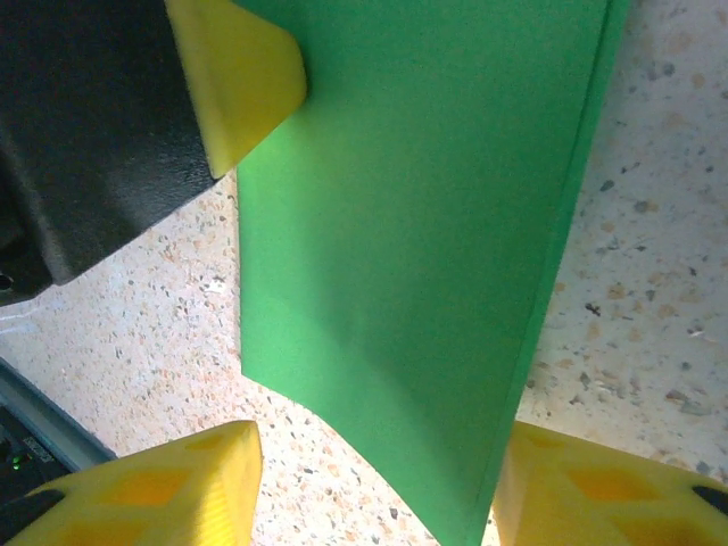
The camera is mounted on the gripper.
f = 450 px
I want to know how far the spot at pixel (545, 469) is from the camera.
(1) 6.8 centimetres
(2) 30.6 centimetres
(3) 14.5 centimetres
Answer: 1
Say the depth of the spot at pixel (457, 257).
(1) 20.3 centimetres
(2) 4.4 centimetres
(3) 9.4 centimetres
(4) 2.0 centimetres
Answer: 3
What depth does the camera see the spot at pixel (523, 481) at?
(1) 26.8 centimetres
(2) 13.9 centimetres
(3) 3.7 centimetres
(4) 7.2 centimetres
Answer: 4
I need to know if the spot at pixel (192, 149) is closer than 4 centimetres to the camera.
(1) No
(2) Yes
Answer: 1
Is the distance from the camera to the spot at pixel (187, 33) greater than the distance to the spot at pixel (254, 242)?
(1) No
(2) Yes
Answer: 1
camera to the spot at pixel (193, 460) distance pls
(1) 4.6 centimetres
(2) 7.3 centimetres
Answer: 2
